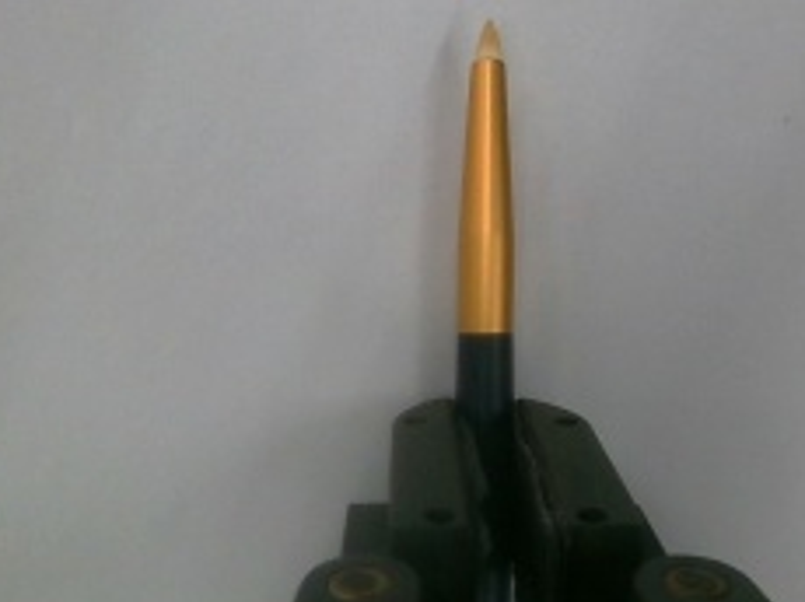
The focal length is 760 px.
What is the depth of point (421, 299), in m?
0.106
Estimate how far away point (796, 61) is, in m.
0.109
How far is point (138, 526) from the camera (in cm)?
10.5
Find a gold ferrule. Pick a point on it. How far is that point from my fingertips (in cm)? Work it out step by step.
Where the fingertips would meet: at (478, 467), depth ≈ 11.4 cm
Gold ferrule: at (488, 239), depth ≈ 9.5 cm
Forward = object depth - fingertip depth = 9.5 - 11.4 = -1.9 cm
Right of the fingertips ≈ 0.0 cm
Down from the fingertips ≈ -2.9 cm
Distance = √(forward² + right² + down²) = √((-1.9)² + 0.0² + (-2.9)²) = 3.5 cm
